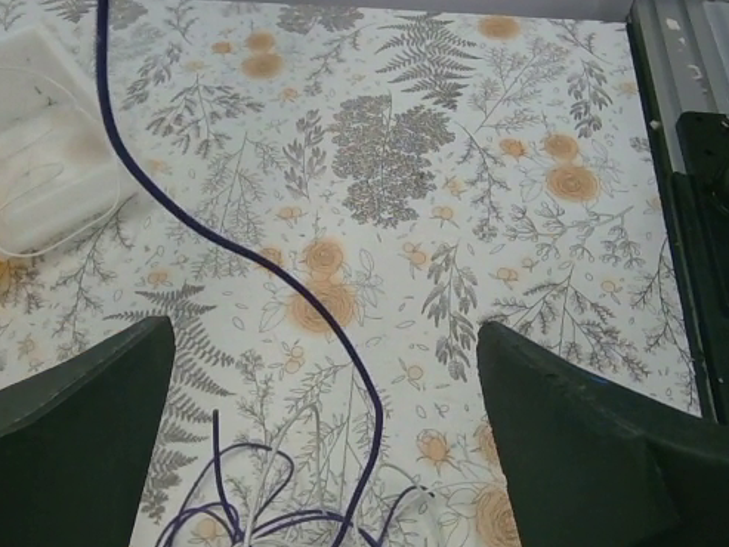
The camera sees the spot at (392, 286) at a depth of 403 millimeters.
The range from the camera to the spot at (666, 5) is 597 millimeters.
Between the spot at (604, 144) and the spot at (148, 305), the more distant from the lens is the spot at (604, 144).
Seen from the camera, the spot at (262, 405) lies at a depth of 353 millimeters.
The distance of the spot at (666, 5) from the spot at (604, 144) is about 229 millimeters.
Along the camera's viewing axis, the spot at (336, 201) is 449 millimeters out.
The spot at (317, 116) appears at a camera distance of 507 millimeters.
